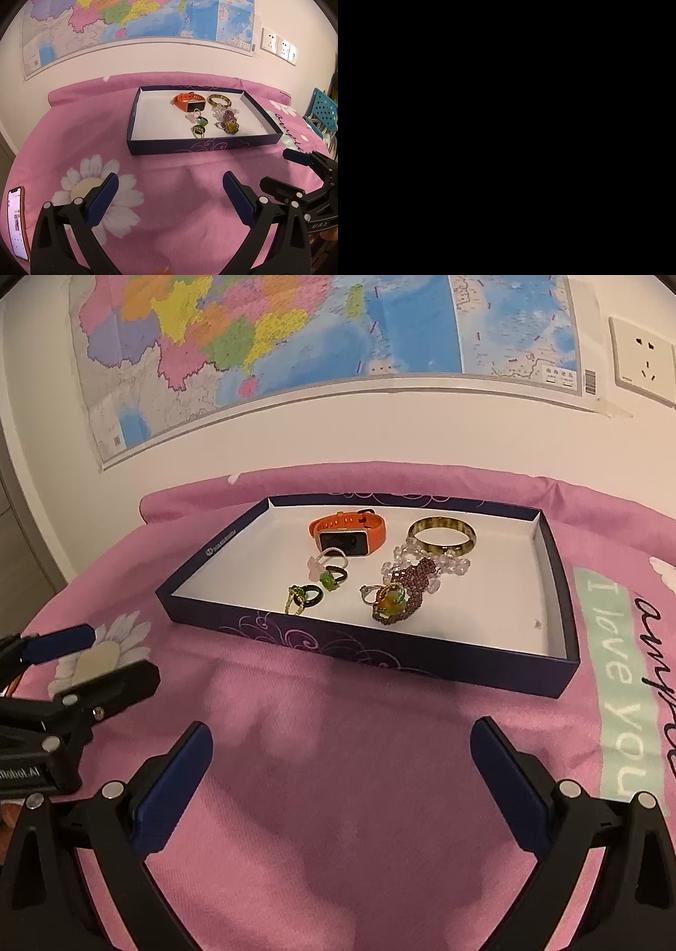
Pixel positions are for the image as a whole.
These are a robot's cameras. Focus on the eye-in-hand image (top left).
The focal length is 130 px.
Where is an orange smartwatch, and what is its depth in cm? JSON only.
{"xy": [190, 102], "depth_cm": 25.4}
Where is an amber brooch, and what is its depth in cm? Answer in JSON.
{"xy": [231, 127], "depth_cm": 22.7}
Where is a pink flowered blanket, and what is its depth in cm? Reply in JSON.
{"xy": [160, 190], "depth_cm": 15.1}
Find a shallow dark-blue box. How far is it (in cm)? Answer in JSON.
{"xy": [182, 147], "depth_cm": 18.4}
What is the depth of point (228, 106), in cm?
28.4
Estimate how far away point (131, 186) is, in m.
0.152
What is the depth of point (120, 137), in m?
0.213
